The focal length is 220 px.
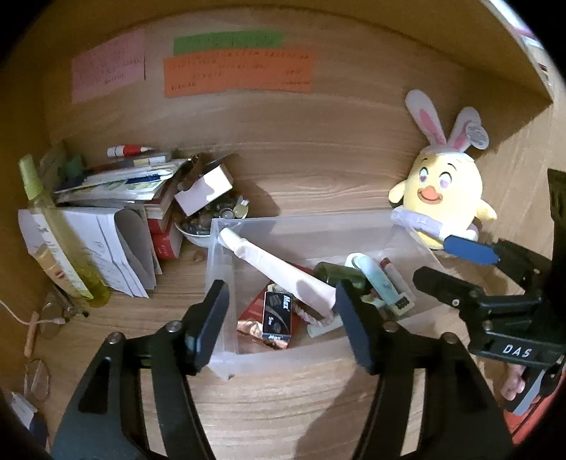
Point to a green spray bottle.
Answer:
[59,233]

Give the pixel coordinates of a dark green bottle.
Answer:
(339, 274)

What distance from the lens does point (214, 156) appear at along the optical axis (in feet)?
1.00

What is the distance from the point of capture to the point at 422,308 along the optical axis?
23.2 cm

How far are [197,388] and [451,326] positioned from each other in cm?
32.7

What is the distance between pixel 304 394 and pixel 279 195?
0.30 metres

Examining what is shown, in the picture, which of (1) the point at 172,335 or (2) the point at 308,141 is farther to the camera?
(2) the point at 308,141

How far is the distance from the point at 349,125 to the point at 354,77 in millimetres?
81

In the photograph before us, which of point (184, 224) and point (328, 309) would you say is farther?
point (184, 224)

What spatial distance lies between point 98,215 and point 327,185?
34.2 cm

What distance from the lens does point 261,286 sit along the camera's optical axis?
269 mm

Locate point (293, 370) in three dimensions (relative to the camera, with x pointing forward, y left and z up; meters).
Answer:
(0.187, -0.011, -0.144)

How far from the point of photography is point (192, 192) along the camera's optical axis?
0.26 m

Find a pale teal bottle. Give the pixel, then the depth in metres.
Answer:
(376, 279), 0.235 metres

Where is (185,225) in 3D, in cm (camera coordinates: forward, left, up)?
(27.2, 13.1, 0.5)

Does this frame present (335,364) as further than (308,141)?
No

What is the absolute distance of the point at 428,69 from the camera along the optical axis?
0.780 feet

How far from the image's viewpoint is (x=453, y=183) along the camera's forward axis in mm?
251

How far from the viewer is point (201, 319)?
3.23 inches

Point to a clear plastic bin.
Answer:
[311,220]

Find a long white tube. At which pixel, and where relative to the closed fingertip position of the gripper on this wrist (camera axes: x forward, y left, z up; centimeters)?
(279,272), offset (8.8, 0.3, -1.0)

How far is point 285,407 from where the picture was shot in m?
0.15
